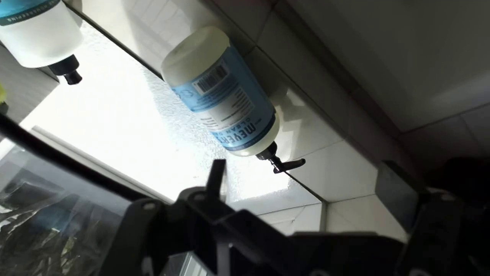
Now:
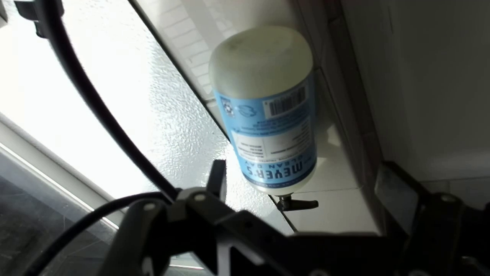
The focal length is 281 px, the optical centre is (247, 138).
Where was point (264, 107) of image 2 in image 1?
[195, 87]
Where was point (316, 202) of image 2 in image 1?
[303, 160]
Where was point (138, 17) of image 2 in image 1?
[125, 52]
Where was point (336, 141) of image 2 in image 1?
[299, 102]
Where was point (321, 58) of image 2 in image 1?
[257, 39]
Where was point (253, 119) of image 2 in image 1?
[194, 98]
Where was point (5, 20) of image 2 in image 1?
[58, 82]
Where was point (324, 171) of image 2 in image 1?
[304, 131]
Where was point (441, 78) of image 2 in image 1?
[397, 19]
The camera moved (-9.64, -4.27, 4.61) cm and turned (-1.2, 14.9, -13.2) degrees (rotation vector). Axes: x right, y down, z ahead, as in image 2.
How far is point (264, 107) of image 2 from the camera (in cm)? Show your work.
Match in image 1: (195, 87)
Lens distortion: small
Corrected for the turn = (195, 87) rotated by (1.2, -14.9, 13.2) degrees = (129, 56)
Shift in x = 129 - 264 = -135 px
Pixels from centre = 129 - 247 = -118 px
Depth = (focal length × move right - pixels from centre × move ahead) / shift = (281 × (-9.64) - (-118) × 4.61) / (-135) = (-2708.84 - (-543.98)) / (-135) = -2164.86 / (-135) = 16.0 cm
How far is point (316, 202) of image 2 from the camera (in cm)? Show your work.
Match in image 1: (303, 160)
Lens distortion: small
Corrected for the turn = (303, 160) rotated by (1.2, -14.9, 13.2) degrees = (224, 157)
Shift in x = 224 - 316 = -92 px
Pixels from centre = 224 - 247 = -23 px
Depth = (focal length × move right - pixels from centre × move ahead) / shift = (281 × (-9.64) - (-23) × 4.61) / (-92) = (-2708.84 - (-106.03)) / (-92) = -2602.81 / (-92) = 28.3 cm
